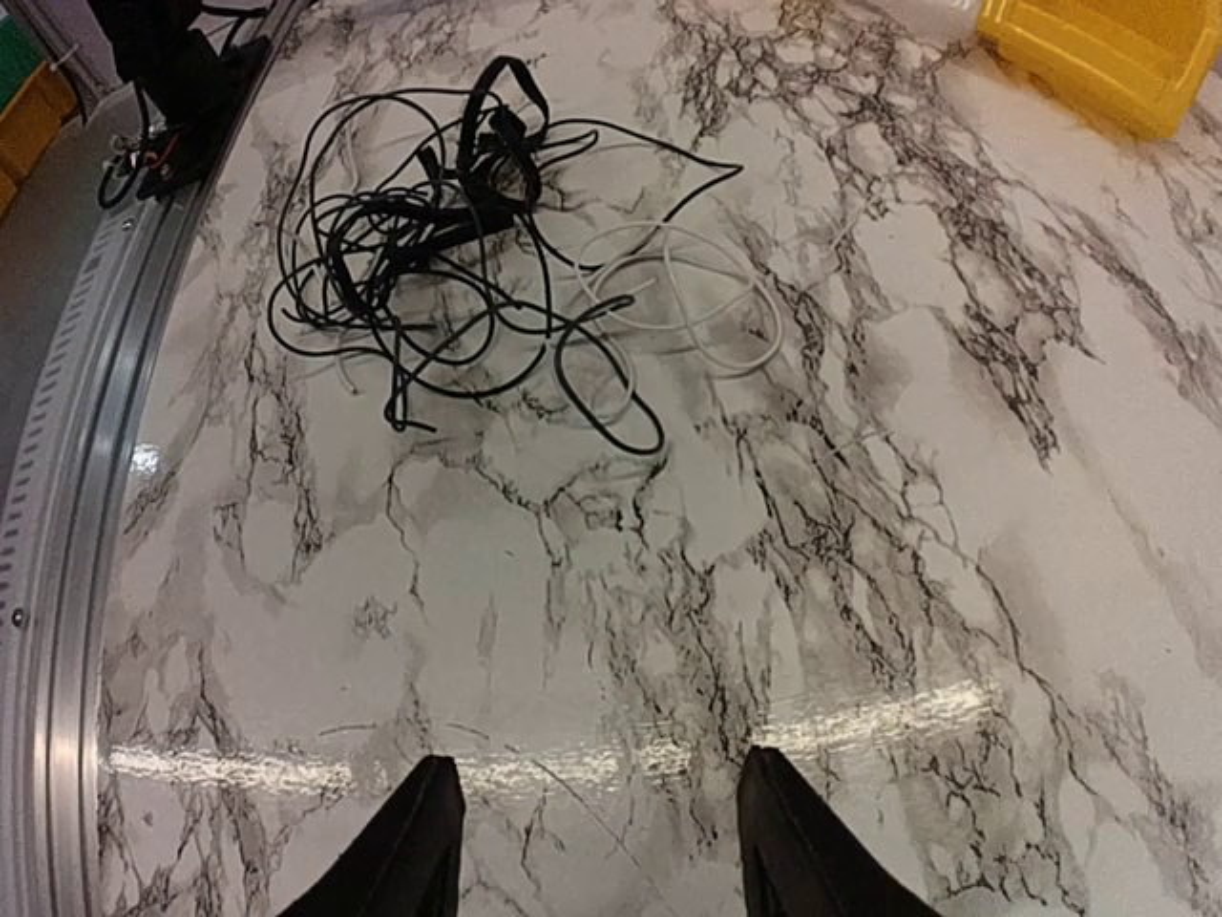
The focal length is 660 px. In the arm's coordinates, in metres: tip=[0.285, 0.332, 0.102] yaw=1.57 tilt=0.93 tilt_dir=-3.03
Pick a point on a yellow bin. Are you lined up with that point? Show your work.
Yellow bin: at (1054, 37)
Spot straight below the gripper: (651, 776)
Error right in the image ≈ 0.234 m
Error up in the image ≈ 0.295 m
Image right, in the arm's axes = (cos(yaw), sin(yaw)) = (cos(1.57), sin(1.57)) = (0.001, 1.000)
Image up, in the arm's axes = (-sin(yaw), cos(yaw)) = (-1.000, 0.001)
Move = error right × image right + error up × image up = 0.234 × (0.001, 1.000) + 0.295 × (-1.000, 0.001) = (-0.295, 0.234) m
New position = tip + move = (0.285, 0.332) + (-0.295, 0.234) = (-0.010, 0.566) m
Length of the move = √((-0.295)² + 0.234²) = 0.377 m
Lined up (within 0.02 m)? 0.377 ≥ 0.02, so no
